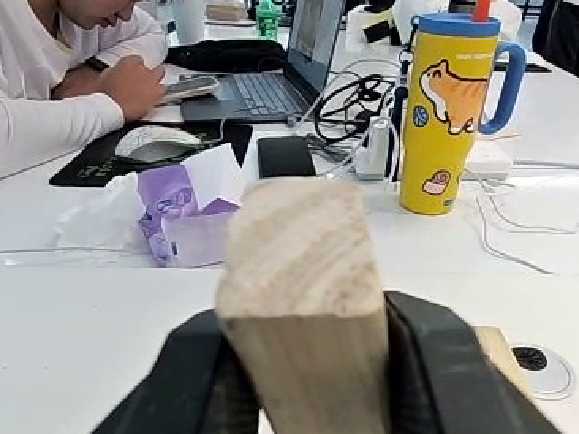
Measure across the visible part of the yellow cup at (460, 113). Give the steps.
Actual span ≈ 18.2 cm
Edges: (446, 212), (474, 21)
Span in pixels = sqrt((474 - 446)^2 + (212 - 21)^2) = 193 px
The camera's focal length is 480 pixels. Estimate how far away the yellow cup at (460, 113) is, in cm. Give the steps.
Distance = focal length * actual span / span in pixels = 480 * 18.2 / 193 = 45.3 cm
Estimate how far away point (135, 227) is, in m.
0.475
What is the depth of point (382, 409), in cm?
8.1
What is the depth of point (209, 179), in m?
0.423
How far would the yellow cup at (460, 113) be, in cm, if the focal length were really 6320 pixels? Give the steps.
Distance = focal length * actual span / span in pixels = 6320 * 18.2 / 193 = 596.0 cm
